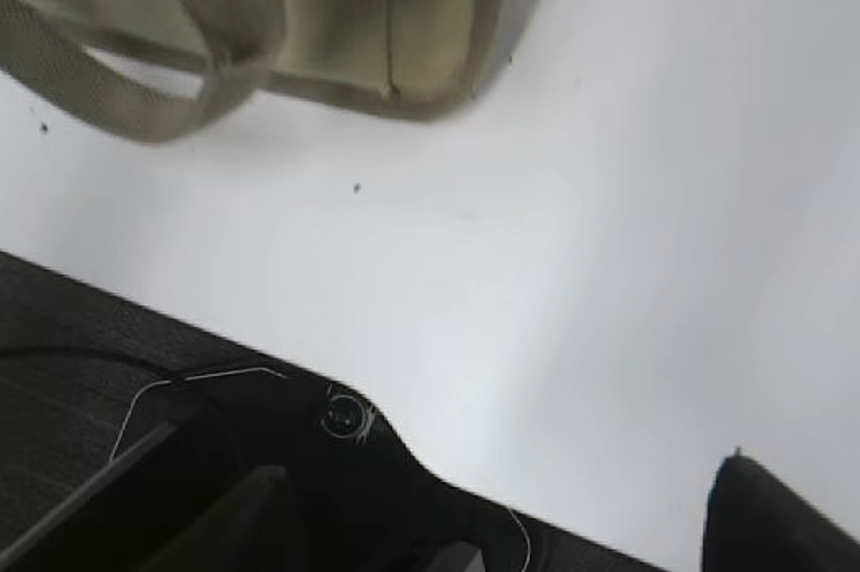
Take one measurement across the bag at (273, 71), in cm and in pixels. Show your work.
Actual size ≈ 18.7 cm
Opposite edges: (5, 71), (494, 71)
Size in the image = 494 - 5 = 489 px
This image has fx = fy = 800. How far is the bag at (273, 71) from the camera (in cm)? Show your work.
Depth = focal length × actual size / size in the image = 800 × 18.7 / 489 = 30.6 cm
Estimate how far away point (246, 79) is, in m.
0.275
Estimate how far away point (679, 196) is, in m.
0.345
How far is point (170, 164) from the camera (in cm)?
37.1
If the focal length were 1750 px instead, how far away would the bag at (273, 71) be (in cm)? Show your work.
Depth = focal length × actual size / size in the image = 1750 × 18.7 / 489 = 66.9 cm
